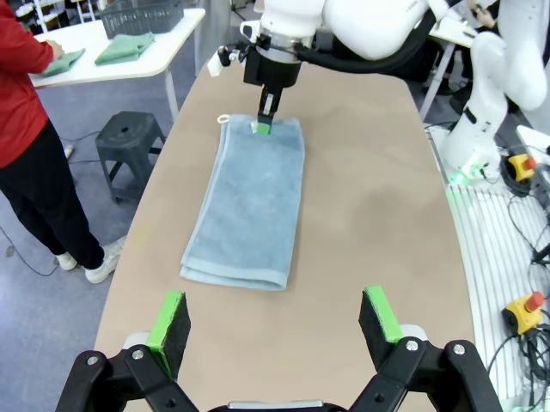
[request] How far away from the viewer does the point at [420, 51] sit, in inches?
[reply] I'd say 92.7 inches.
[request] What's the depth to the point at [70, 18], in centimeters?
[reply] The point at [70, 18] sits about 311.6 centimeters away.
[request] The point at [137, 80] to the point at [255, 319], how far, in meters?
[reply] That's roughly 2.545 meters.
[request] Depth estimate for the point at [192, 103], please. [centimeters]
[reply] 71.8 centimeters.
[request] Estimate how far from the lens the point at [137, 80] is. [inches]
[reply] Close to 91.4 inches.
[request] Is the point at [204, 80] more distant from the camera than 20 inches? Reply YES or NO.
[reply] YES
